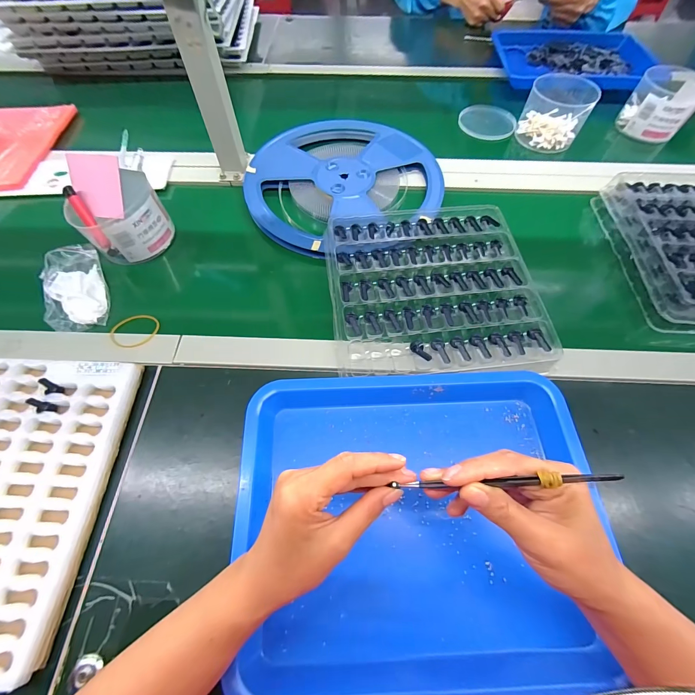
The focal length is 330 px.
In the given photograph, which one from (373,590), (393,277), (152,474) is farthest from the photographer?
(393,277)

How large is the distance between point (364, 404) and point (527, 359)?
0.192 meters

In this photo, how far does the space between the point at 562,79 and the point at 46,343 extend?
892 millimetres

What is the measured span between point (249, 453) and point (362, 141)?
1.834ft

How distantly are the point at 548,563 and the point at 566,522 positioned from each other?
0.088 ft

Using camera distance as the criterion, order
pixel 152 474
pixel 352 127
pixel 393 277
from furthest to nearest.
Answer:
1. pixel 352 127
2. pixel 393 277
3. pixel 152 474

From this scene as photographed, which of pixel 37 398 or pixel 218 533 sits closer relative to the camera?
pixel 218 533

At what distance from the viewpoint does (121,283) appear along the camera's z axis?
1.690 ft

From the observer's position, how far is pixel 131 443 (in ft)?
1.163

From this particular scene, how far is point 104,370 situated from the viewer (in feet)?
1.199

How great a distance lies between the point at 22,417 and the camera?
0.344 m

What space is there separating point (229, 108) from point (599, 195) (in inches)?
23.32

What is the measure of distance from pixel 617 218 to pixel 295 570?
0.617 meters

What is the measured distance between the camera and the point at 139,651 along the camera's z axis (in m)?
0.235

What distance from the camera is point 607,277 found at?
51.2 cm

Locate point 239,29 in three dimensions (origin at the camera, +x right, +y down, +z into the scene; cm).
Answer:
(-24.1, -71.1, 73.1)

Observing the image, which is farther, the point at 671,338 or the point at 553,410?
the point at 671,338

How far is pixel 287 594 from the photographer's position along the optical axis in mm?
218

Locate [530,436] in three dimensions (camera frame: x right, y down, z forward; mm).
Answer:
(197, 96, 352)

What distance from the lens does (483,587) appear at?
293 mm

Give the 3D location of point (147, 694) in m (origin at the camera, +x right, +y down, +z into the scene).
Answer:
(-0.129, 0.224, 0.210)

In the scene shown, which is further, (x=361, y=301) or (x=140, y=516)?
(x=361, y=301)

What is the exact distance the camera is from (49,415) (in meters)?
0.349
